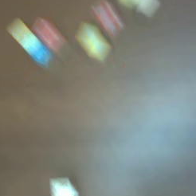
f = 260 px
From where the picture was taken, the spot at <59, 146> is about 42.9cm away.
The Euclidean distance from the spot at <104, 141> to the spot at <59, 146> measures 7.8cm.
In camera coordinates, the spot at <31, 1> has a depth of 50.6cm.
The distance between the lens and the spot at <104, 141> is 41.4cm.
